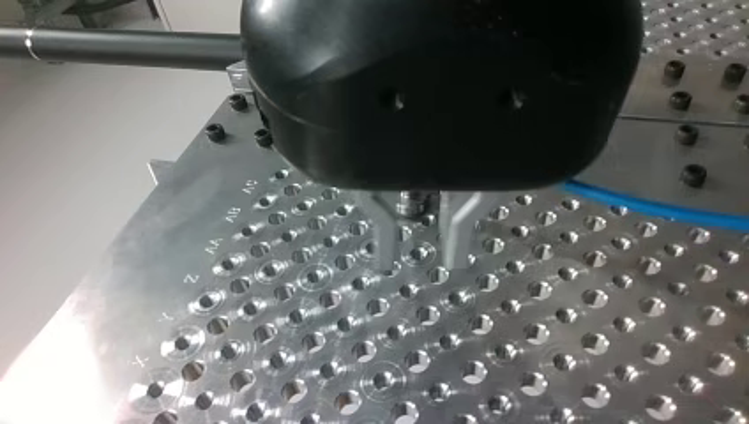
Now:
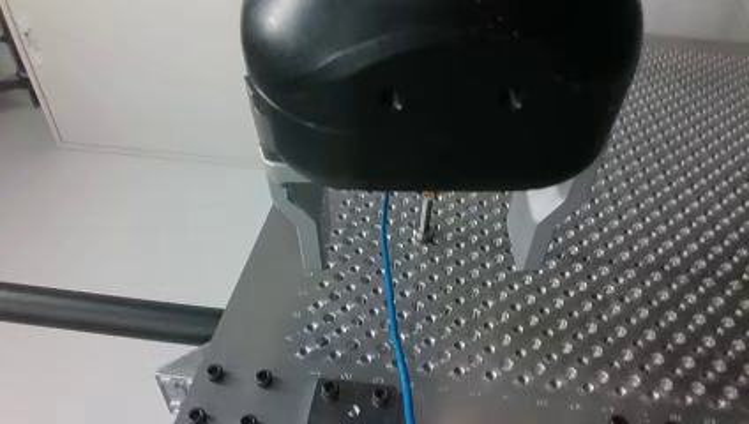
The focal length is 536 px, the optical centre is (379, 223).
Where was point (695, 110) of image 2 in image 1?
out of view
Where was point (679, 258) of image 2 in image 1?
out of view
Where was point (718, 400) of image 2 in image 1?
out of view
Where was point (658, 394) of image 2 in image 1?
[725, 50]
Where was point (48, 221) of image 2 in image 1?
[167, 112]
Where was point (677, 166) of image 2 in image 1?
out of view
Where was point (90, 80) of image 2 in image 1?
out of view
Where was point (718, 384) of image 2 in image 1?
out of view
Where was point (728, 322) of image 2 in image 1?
out of view
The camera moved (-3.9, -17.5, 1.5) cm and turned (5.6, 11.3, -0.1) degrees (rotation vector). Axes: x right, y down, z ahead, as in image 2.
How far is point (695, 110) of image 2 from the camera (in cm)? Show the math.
In image 1: out of view, so can't triangulate
Depth ≈ 62.8 cm
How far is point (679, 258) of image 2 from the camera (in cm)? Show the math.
In image 1: out of view, so can't triangulate
Depth ≈ 43.3 cm
